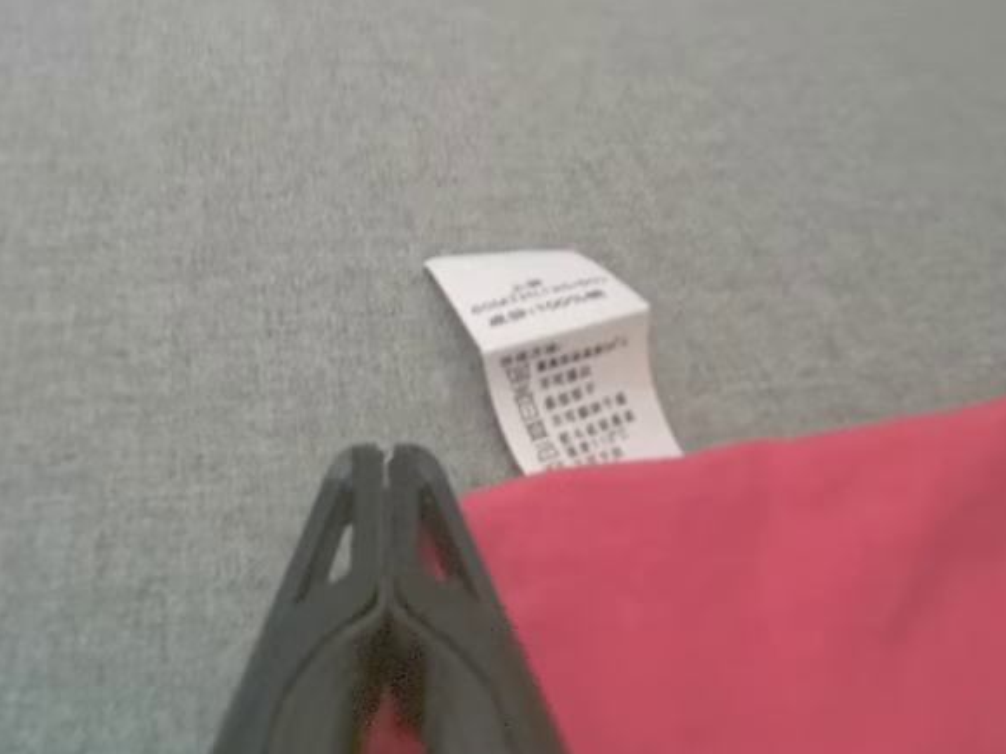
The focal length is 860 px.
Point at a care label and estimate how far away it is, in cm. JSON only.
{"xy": [562, 361], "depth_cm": 12.7}
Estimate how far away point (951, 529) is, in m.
0.12
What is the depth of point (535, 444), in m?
0.12
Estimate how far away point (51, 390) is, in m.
0.13
